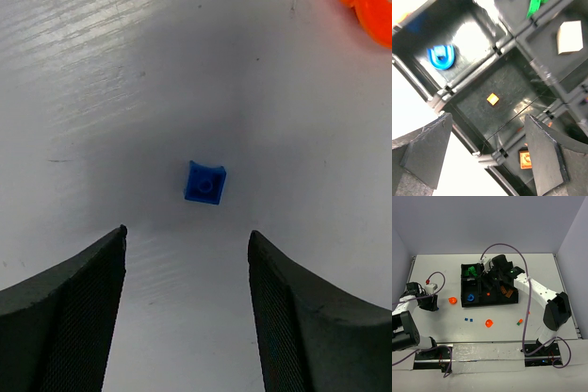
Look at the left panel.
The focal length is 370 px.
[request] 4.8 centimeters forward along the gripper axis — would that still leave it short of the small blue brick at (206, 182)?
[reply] nope
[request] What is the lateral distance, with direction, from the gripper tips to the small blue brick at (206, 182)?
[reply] right: 0.8 centimeters
